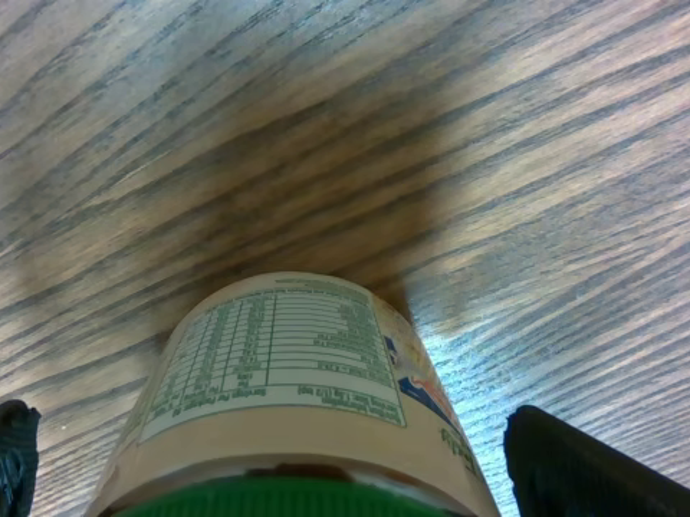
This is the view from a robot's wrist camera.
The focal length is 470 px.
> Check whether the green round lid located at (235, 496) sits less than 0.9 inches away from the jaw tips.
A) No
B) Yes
A)
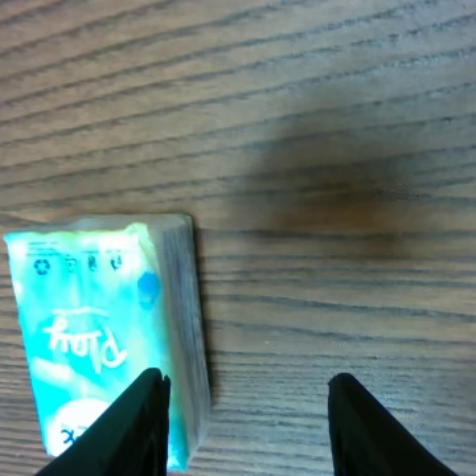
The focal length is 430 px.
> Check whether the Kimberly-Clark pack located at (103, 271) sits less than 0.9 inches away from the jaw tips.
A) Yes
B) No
B)
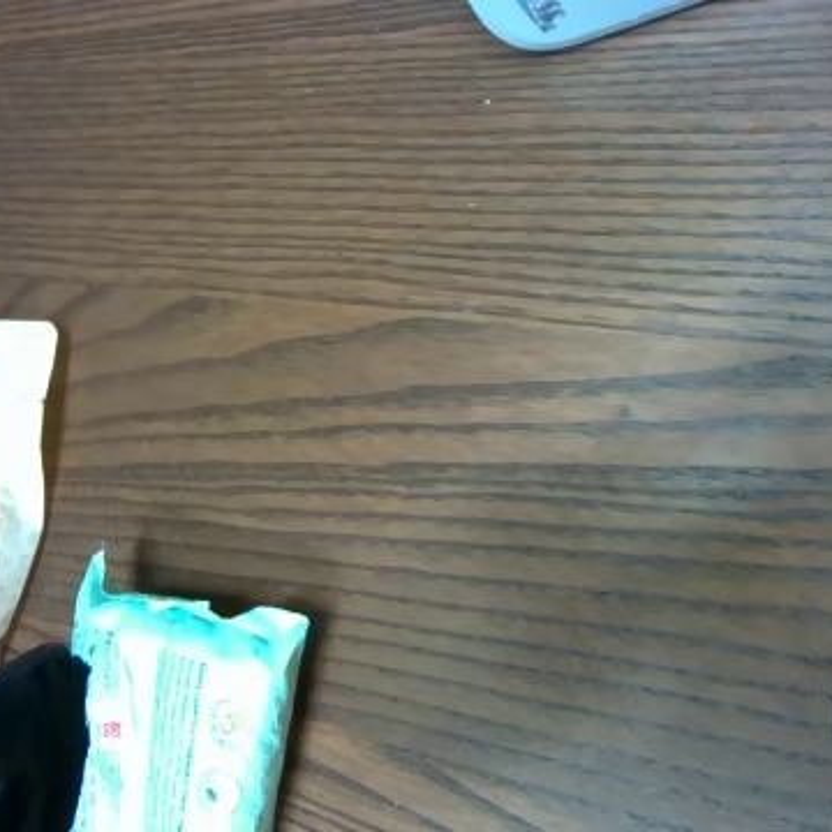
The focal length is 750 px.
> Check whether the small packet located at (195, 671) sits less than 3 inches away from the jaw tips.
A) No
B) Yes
A)
